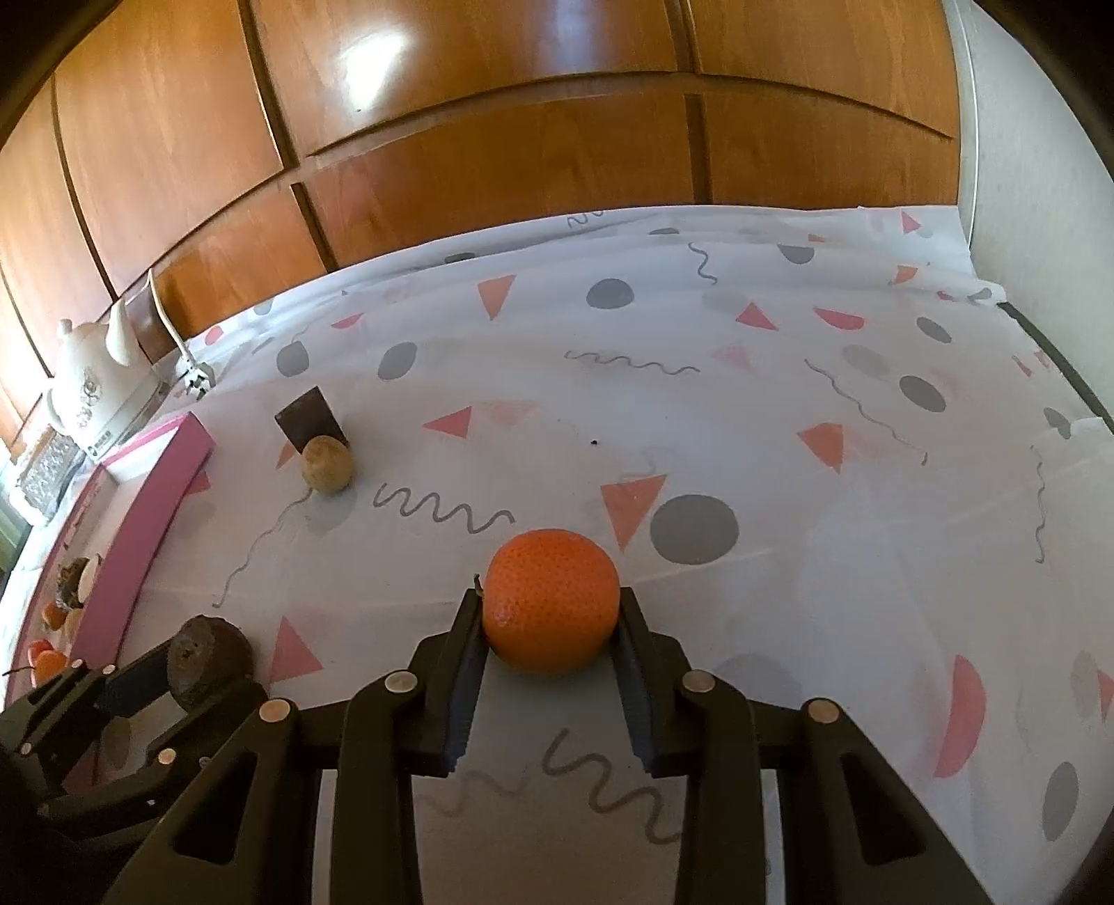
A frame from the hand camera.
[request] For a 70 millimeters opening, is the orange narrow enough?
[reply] yes
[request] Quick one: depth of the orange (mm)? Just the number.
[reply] 97
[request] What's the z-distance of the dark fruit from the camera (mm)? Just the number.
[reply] 105
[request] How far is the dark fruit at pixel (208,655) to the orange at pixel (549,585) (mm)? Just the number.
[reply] 124
